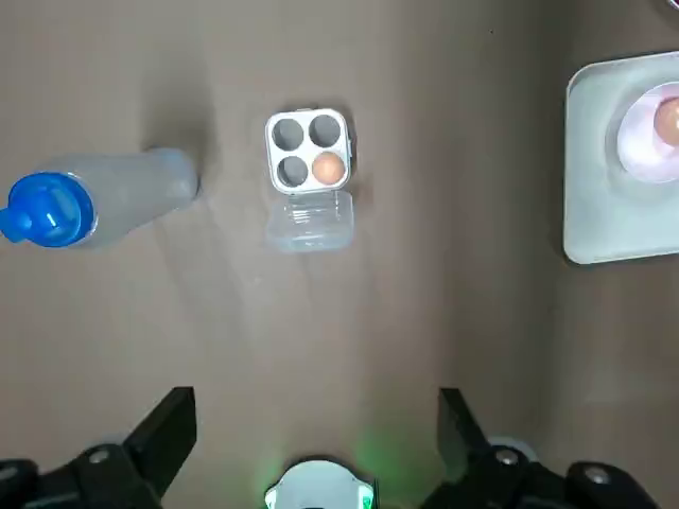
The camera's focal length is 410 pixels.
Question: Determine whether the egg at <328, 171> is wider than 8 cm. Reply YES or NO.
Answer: NO

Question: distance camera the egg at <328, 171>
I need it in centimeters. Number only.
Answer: 52.0

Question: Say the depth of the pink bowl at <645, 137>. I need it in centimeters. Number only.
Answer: 53.9

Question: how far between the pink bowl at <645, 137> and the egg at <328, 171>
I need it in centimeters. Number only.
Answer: 42.2

